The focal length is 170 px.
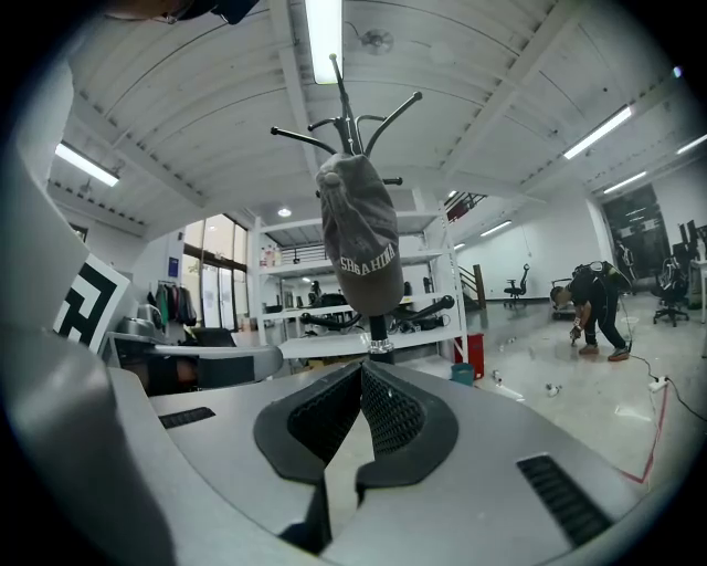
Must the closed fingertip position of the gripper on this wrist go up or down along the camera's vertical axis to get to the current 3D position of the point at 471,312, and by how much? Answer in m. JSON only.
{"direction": "down", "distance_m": 0.705}

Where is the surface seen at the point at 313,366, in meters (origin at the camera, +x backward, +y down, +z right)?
(-1.372, 0.732, -0.432)

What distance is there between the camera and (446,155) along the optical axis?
70.56 inches

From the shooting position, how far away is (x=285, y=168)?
176.8 cm

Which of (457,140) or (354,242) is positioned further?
(457,140)

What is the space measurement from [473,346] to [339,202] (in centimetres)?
182.4

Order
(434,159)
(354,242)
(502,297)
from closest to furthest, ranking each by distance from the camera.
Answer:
(354,242) < (434,159) < (502,297)

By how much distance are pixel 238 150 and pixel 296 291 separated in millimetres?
4472

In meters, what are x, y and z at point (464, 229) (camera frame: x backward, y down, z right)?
(-3.956, -1.497, 2.778)

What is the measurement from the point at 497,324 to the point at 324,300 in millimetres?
3649

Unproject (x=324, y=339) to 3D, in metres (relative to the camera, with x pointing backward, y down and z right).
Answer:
(-1.742, 0.602, -0.406)

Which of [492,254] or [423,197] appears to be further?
[492,254]

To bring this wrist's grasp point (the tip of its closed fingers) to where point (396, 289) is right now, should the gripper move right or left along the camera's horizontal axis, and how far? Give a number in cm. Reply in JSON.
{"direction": "right", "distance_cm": 6.4}

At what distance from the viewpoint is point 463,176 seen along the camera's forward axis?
82.43 inches

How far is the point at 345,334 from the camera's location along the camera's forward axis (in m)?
1.94

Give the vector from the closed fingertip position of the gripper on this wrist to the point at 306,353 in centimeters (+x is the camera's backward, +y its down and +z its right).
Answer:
(-123.2, 53.8, -46.7)

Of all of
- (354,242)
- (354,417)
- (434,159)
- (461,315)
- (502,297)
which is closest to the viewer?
(354,417)

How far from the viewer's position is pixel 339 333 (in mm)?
2016

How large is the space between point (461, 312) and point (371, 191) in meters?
1.59

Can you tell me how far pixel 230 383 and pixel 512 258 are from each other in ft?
16.87

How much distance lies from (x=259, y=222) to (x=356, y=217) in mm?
1626

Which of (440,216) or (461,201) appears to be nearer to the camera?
(440,216)

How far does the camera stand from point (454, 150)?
165.2 cm

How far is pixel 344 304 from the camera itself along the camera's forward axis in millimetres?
1585

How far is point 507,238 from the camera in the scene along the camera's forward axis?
3.37m

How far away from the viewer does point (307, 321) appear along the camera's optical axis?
271mm

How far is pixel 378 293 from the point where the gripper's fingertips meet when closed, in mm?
162
